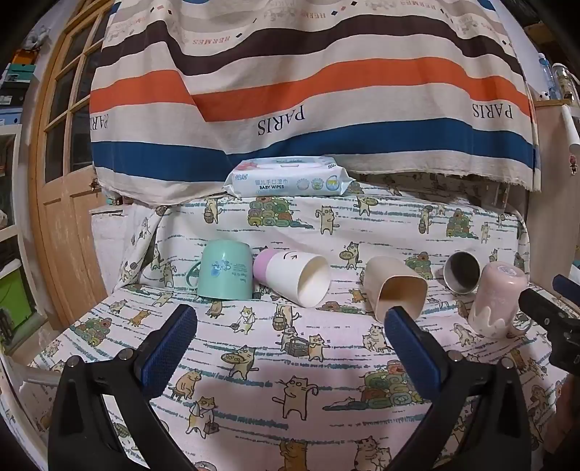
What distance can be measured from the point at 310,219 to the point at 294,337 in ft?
0.669

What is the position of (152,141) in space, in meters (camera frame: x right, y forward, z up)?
(-0.242, 0.312, 0.179)

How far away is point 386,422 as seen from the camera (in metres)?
0.130

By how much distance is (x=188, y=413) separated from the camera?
0.457 ft

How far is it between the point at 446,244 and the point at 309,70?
46.7 cm

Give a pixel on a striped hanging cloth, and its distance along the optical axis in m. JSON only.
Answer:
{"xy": [308, 90], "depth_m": 0.377}

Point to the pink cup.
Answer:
(497, 299)

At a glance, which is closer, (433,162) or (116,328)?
(116,328)

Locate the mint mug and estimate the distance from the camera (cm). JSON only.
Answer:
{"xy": [225, 271], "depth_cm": 31.6}

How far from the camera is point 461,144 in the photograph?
11.83 inches

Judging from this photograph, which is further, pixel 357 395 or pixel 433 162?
pixel 433 162

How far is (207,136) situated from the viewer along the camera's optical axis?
1.191ft

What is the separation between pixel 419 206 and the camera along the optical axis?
1.209 ft

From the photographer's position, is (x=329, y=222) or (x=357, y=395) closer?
(x=357, y=395)

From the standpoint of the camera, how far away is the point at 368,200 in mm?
370

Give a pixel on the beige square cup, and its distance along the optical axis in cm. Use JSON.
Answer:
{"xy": [397, 288], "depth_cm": 29.5}

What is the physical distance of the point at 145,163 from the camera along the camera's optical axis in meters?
0.324

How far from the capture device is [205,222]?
14.70 inches

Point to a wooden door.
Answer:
(62,181)

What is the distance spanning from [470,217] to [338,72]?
1.357ft

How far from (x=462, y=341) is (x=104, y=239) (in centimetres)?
70.5

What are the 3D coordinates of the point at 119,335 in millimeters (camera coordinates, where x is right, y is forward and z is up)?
(-232, 218, -128)

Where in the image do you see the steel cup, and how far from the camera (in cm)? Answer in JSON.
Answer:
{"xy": [462, 271], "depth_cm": 35.0}
